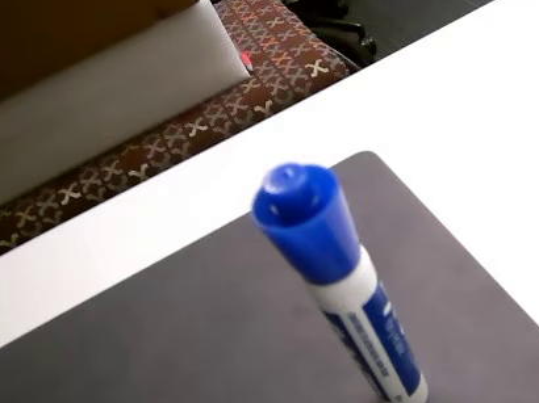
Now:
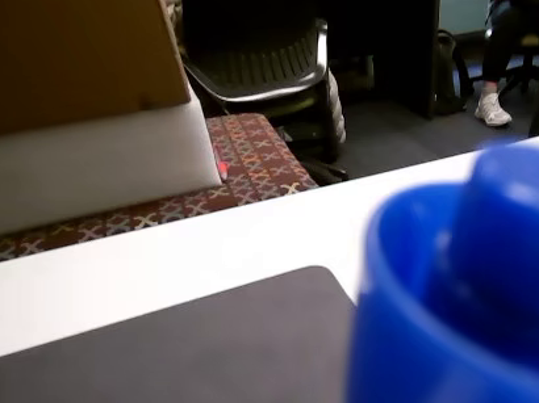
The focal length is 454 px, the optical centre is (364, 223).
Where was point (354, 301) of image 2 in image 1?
[399, 176]
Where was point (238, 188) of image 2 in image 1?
[266, 77]
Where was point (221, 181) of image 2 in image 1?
[249, 73]
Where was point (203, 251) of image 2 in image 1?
[271, 157]
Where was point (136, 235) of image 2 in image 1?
[214, 153]
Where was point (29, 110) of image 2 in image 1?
[63, 47]
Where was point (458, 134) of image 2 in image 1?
out of view
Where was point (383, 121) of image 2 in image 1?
out of view
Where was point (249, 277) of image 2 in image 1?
hidden
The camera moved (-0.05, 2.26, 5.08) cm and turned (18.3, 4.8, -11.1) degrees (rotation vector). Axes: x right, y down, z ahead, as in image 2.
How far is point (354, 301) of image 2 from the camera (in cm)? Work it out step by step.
In image 1: (399, 176)
Lens distortion: small
Without the rotation = (399, 176) rotated by (-18.3, -4.8, 11.1) degrees = (355, 326)
Shift in y = 326 − 301 = 25 px
Pixels from centre = 326 − 223 = 103 px
Depth = (focal length × move down − pixels from centre × move ahead) ÷ shift = (454 × 2.26 − 103 × 5.08) ÷ 25 = (1026.04 − 523.24) ÷ 25 = 502.8 ÷ 25 = 20.1 cm
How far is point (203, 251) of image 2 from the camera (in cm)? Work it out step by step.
In image 1: (271, 157)
Lens distortion: small
Without the rotation = (271, 157) rotated by (-18.3, -4.8, 11.1) degrees = (231, 282)
Shift in y = 282 − 251 = 31 px
Pixels from centre = 282 − 223 = 59 px
Depth = (focal length × move down − pixels from centre × move ahead) ÷ shift = (454 × 2.26 − 59 × 5.08) ÷ 31 = (1026.04 − 299.72) ÷ 31 = 726.32 ÷ 31 = 23.4 cm
